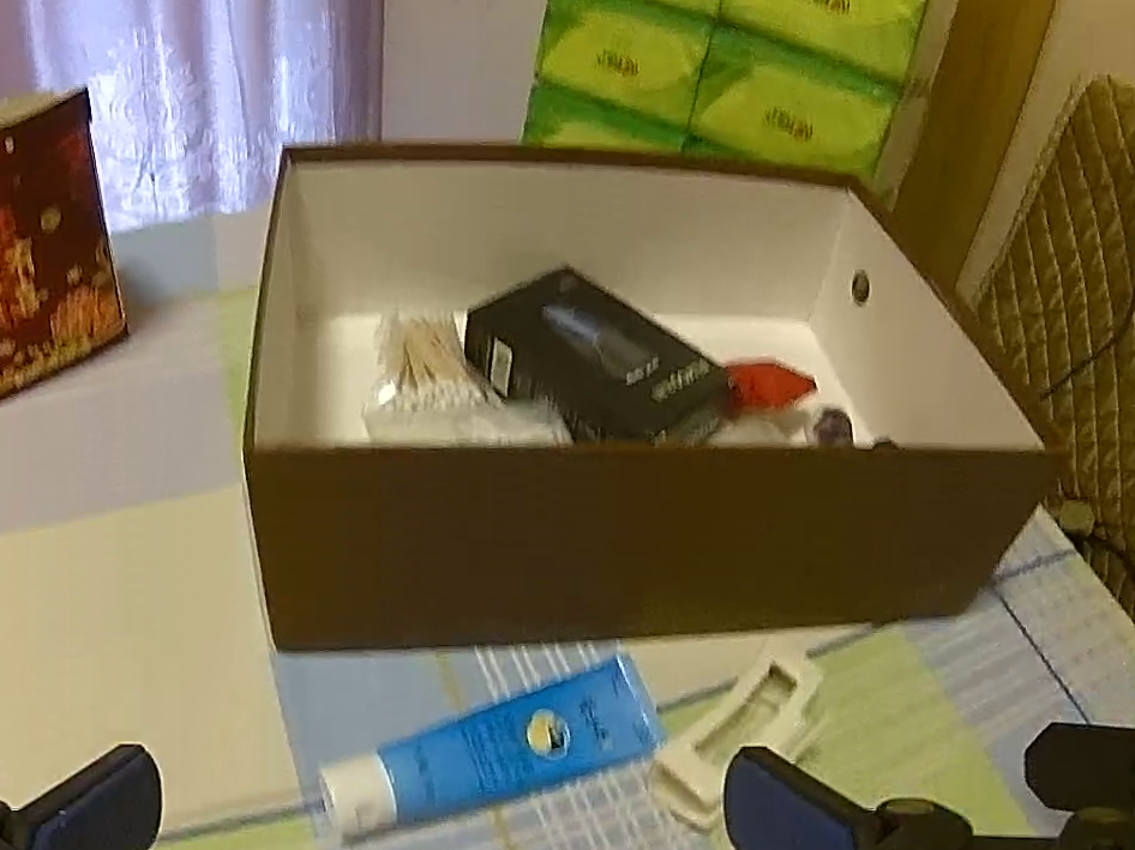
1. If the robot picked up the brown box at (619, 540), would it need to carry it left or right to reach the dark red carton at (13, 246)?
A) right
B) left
B
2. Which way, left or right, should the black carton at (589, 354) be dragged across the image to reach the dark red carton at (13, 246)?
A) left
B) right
A
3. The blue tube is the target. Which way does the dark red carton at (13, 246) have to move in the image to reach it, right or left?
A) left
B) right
B
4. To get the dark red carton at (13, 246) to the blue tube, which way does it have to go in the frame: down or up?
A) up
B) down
B
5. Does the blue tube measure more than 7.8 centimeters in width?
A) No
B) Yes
A
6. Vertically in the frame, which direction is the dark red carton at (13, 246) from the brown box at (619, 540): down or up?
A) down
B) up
B
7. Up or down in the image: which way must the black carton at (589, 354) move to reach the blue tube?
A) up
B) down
B
